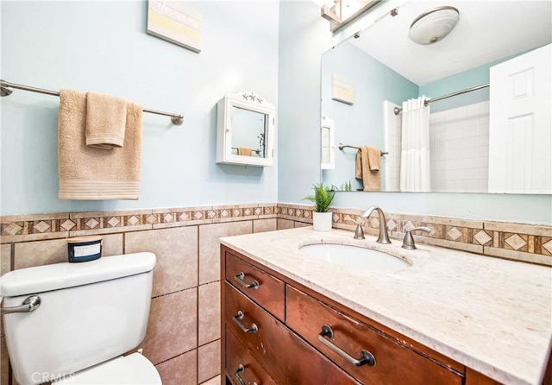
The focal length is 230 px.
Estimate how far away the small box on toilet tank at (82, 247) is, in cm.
90.3
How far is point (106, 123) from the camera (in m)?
0.902
